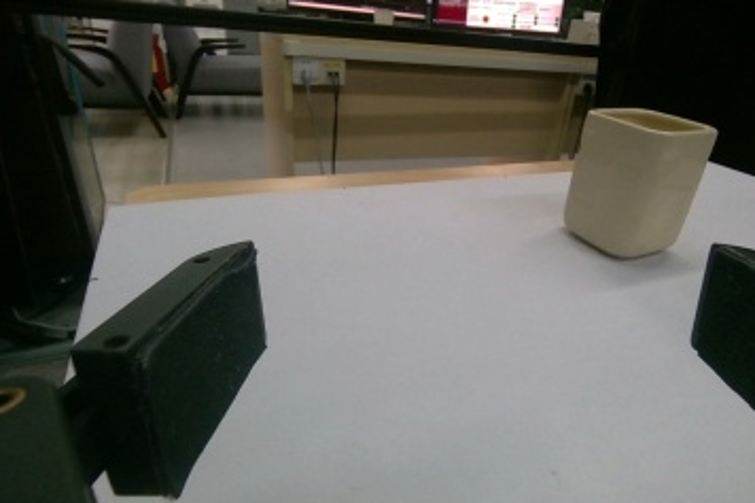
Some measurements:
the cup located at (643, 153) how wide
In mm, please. 96 mm.
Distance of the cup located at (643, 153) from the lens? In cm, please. 34.0 cm.
